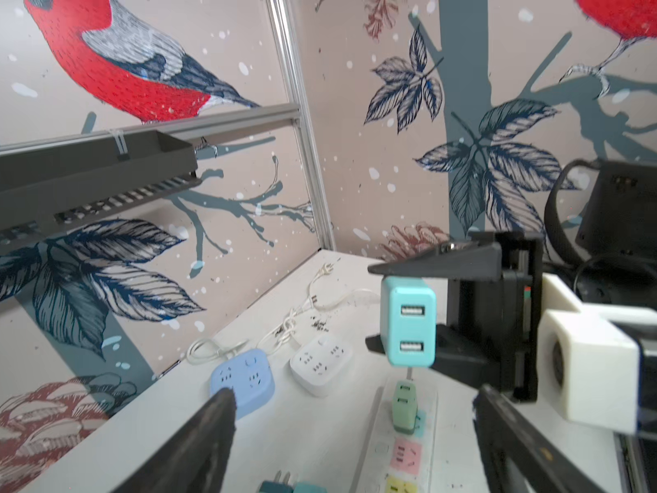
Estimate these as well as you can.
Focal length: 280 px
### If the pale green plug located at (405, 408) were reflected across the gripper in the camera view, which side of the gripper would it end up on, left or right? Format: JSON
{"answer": "left"}

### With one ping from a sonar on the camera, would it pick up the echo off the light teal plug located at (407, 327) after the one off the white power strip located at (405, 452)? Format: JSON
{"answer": "no"}

